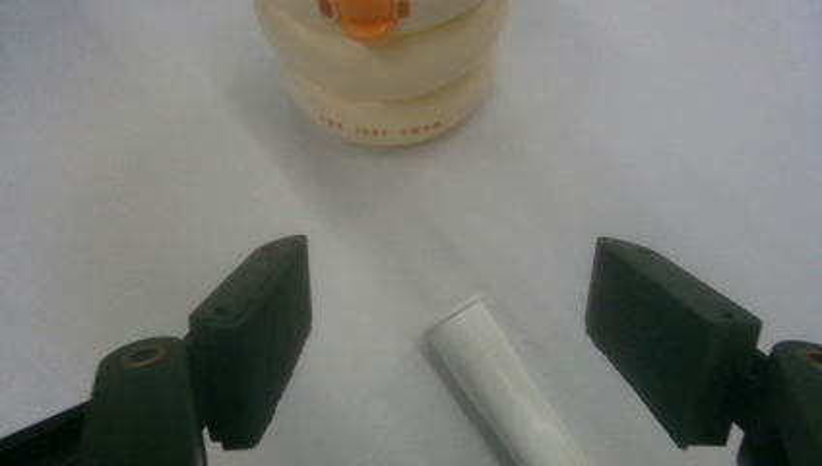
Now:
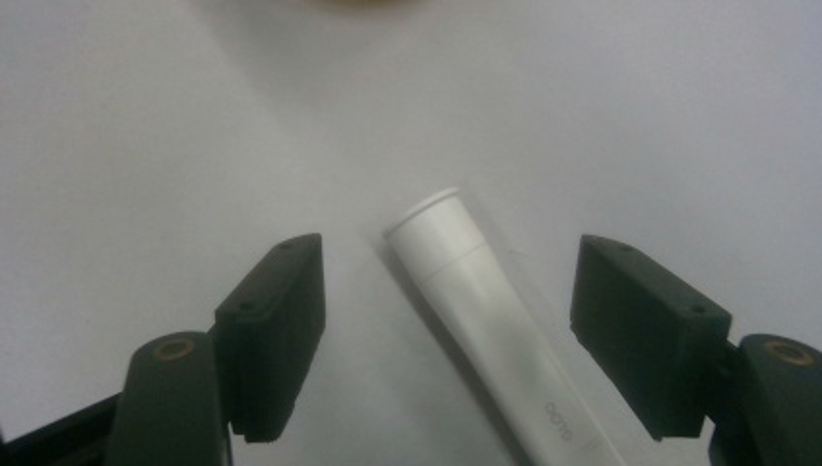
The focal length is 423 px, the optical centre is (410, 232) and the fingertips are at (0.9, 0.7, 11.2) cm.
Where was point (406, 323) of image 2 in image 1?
[443, 404]
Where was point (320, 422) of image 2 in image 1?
out of view
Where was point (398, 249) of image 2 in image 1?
[436, 345]
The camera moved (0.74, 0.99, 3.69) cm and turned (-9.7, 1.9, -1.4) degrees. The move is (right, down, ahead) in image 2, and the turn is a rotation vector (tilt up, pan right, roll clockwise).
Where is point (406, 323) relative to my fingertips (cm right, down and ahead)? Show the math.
Match in image 1: (443, 404)
Lens distortion: small
Without the rotation = (443, 404) rotated by (9.7, -1.9, 1.4) degrees = (424, 326)
Shift in x = 424 - 406 = 18 px
Pixels from centre = 424 - 410 = 14 px
Depth = (focal length × move right - pixels from centre × move ahead) / shift = (423 × 0.74 - 14 × 3.69) / 18 = (313.02 - 51.66) / 18 = 261.36 / 18 = 14.5 cm
Right of the camera = (x - centre x) × depth / focal length = (406 - 410) × 14.5 / 423 = -0.1 cm
Down from the camera = (y - centre y) × depth / focal length = (323 - 232) × 14.5 / 423 = 3.1 cm
Offset = (right, down, depth) - fingertips = (-0.1, 3.1, 14.5) - (0.9, 0.7, 11.2) = (-1.0, 2.4, 3.3) cm
Between the fingers? no
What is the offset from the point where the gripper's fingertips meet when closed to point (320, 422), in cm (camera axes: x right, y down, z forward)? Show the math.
Match in image 1: out of view, so can't triangulate
Estimated depth ≈ 13.0 cm
Right of the camera = (x - centre x) × depth / focal length = (320 - 410) × 13.0 / 423 = -2.8 cm
Down from the camera = (y - centre y) × depth / focal length = (422 - 232) × 13.0 / 423 = 5.8 cm
Offset = (right, down, depth) - fingertips = (-2.8, 5.8, 13.0) - (0.9, 0.7, 11.2) = (-3.7, 5.1, 1.8) cm
Between the fingers? no
